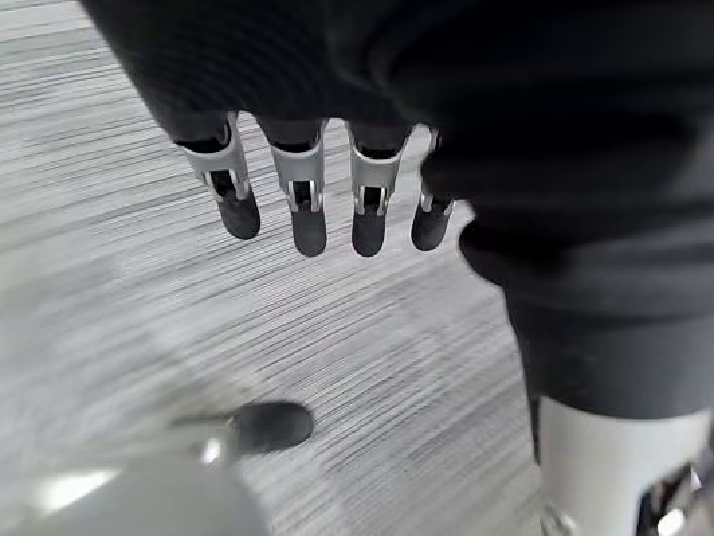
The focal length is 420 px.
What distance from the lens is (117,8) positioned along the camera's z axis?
0.069m

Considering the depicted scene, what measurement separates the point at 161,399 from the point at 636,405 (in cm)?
53.7

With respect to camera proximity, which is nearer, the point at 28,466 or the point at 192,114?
the point at 192,114

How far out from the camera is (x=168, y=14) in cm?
6.9

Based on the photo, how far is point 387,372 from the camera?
0.583 metres

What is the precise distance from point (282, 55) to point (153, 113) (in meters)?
0.041

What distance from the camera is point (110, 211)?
0.542 meters

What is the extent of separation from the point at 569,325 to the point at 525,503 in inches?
25.90

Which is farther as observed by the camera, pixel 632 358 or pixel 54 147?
pixel 54 147

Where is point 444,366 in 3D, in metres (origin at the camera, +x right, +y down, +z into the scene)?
(0.131, 0.147, 0.611)

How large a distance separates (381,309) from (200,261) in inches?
10.02

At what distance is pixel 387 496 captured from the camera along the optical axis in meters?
0.536

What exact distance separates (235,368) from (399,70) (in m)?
0.522

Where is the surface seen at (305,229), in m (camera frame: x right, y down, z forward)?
(-0.023, -0.017, 0.194)

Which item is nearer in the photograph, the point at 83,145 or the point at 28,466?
the point at 28,466

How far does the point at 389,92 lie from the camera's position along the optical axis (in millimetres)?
66

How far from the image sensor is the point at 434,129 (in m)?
0.066

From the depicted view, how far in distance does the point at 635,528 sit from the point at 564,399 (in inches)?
1.15

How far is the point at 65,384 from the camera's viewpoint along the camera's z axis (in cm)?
47.7

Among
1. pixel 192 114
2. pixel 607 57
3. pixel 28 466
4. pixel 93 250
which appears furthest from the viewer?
pixel 93 250

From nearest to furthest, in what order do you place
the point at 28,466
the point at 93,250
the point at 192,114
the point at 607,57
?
1. the point at 607,57
2. the point at 192,114
3. the point at 28,466
4. the point at 93,250

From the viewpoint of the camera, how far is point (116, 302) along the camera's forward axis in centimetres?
51.9

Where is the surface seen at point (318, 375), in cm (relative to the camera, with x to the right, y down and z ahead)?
(-5.2, 14.6, 55.7)
